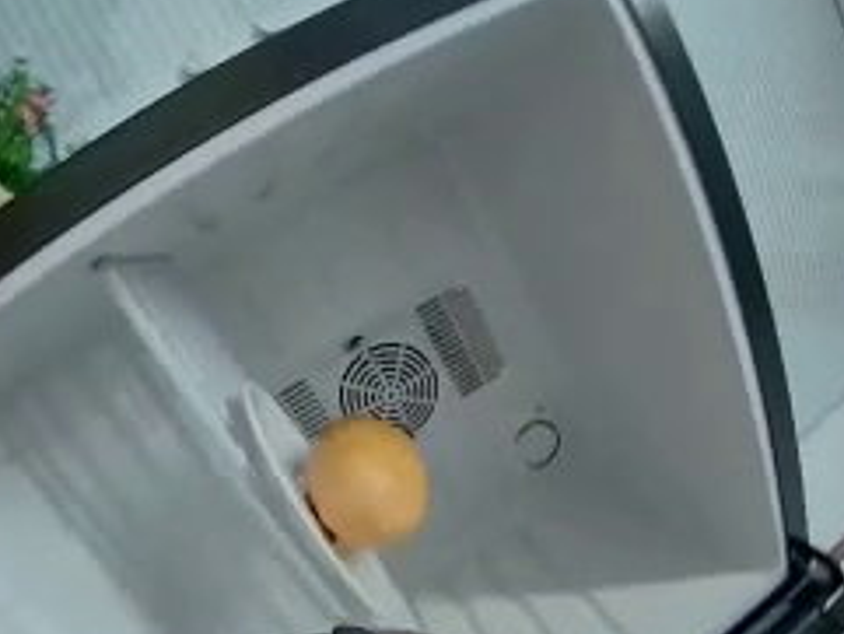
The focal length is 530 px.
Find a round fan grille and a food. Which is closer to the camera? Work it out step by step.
Round fan grille: at (393, 387), depth ≈ 41.1 cm
Food: at (362, 467), depth ≈ 25.6 cm
Comparison: 25.6 < 41.1
Closer: food
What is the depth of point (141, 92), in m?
0.594
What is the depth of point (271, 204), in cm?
36.8
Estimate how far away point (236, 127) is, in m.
0.166
